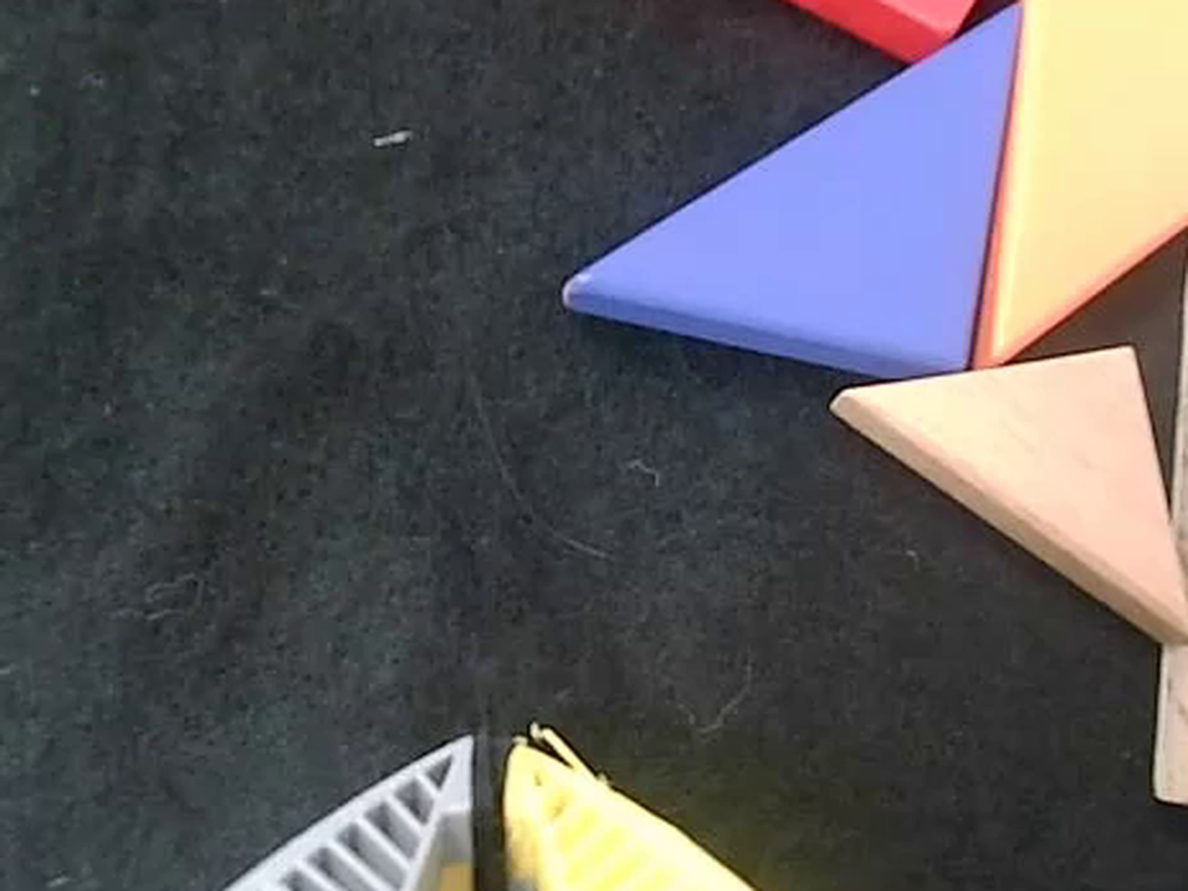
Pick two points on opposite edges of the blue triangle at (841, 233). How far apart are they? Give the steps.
Real size ≈ 3.2 cm
Opposite edges: (786, 144), (927, 373)
Size in pixels = sqrt((927 - 786)^2 + (373 - 144)^2) = 269 px
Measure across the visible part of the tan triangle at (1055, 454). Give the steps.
Real size ≈ 2.6 cm
Opposite edges: (1002, 531), (1129, 348)
Size in pixels = sqrt((1129 - 1002)^2 + (531 - 348)^2) = 223 px
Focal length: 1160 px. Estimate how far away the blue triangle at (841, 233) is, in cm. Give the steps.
Depth = focal length * real size / size in pixels = 1160 * 3.2 / 269 = 13.8 cm
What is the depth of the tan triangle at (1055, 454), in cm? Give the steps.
Depth = focal length * real size / size in pixels = 1160 * 2.6 / 223 = 13.5 cm
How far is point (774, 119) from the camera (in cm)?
14.6
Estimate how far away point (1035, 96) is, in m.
0.139
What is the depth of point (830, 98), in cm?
14.7
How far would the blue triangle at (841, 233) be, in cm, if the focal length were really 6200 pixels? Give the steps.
Depth = focal length * real size / size in pixels = 6200 * 3.2 / 269 = 73.8 cm
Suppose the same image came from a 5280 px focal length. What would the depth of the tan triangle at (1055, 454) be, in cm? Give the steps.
Depth = focal length * real size / size in pixels = 5280 * 2.6 / 223 = 61.6 cm
